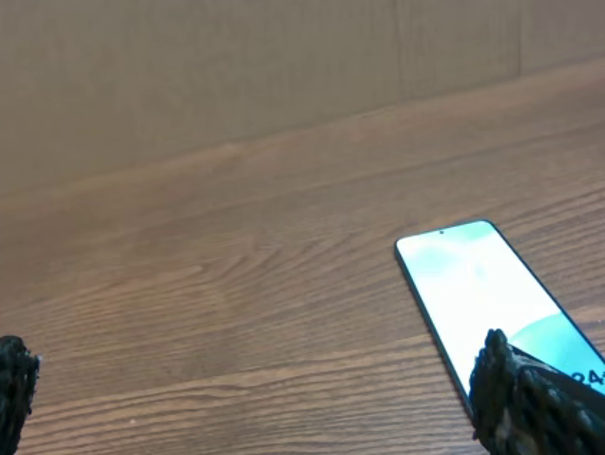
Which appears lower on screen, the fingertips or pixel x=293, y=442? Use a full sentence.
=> In the picture, pixel x=293, y=442 appears lower than the fingertips.
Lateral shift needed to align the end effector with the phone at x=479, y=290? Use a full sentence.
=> Seen from the wrist camera, the phone at x=479, y=290 is offset from the fingertips by 14.3 cm right.
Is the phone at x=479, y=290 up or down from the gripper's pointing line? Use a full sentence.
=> For pointing at the phone at x=479, y=290, the required vertical shift in the end effector's frame is down.
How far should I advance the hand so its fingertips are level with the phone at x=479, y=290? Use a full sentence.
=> The remaining forward travel before the fingers are even with the phone at x=479, y=290 is 17.3 cm.
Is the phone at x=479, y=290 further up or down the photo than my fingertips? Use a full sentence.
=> The phone at x=479, y=290 is further up in the photo.
